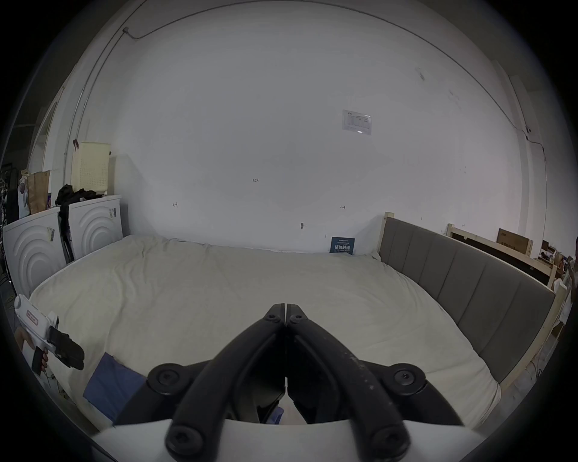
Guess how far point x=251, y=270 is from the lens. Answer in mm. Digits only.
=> 821
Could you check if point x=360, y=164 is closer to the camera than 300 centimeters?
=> yes
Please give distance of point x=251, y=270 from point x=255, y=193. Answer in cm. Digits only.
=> 54.2
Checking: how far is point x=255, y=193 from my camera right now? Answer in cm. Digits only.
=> 112.3
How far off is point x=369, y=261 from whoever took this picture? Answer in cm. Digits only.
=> 103.2
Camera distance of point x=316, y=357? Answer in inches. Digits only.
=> 2.2
